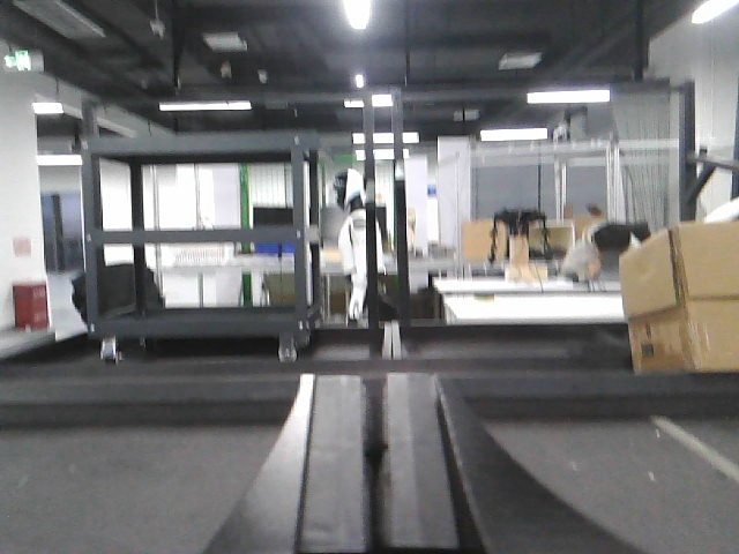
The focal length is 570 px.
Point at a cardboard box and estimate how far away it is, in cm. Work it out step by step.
Location: (678, 279)
Endpoints: (679, 226), (679, 369)
Apparent span = 369 - 226 = 143 px
Real span ≈ 25.2 cm
Depth = focal length · real span / apparent span = 570 · 25.2 / 143 = 100.4 cm
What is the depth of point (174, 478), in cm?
81.0
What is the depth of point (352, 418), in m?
0.096
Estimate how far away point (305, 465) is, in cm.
8.6
